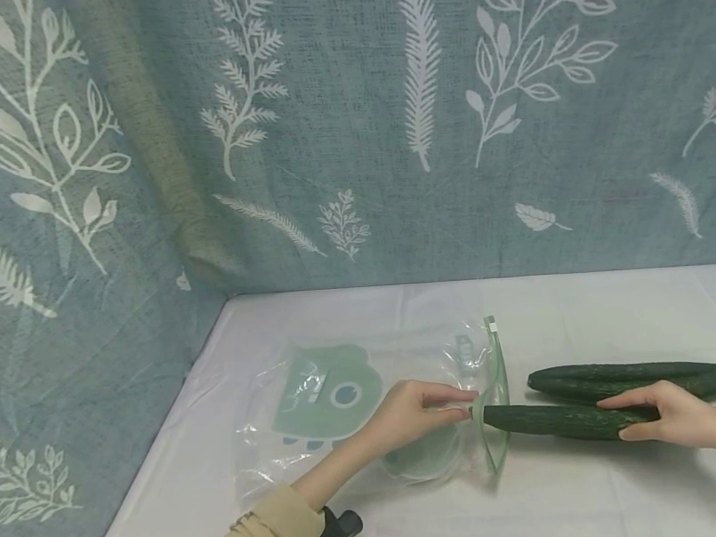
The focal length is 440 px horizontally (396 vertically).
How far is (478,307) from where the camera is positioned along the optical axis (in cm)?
70.6

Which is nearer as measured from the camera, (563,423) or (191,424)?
(563,423)

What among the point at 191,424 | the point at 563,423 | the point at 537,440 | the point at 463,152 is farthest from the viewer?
the point at 191,424

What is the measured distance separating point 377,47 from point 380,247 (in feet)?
1.055

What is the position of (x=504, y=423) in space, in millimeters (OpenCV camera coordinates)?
(168, 200, 489)

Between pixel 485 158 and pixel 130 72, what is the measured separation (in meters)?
0.423

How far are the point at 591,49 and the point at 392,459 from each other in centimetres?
58.2

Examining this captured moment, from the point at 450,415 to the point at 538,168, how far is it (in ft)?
1.260

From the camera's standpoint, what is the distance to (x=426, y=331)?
0.685 m

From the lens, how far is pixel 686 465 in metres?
0.440

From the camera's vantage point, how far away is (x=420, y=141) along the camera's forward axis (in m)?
0.559

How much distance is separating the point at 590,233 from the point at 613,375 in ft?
0.846

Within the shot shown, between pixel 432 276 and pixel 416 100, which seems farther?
pixel 432 276

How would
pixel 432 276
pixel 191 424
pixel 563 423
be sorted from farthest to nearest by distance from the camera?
pixel 432 276, pixel 191 424, pixel 563 423

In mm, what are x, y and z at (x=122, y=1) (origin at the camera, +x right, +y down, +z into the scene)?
(-233, -305, 517)

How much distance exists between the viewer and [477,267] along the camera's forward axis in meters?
0.735

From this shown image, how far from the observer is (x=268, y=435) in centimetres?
59.9

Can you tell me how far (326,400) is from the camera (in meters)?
0.628

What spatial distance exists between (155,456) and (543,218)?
62.7 centimetres

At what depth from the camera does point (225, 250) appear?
0.736 metres

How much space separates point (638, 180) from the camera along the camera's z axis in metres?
0.564

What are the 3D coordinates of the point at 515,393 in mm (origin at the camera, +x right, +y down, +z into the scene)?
(211, 189, 568)

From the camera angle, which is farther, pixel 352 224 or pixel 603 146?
pixel 352 224
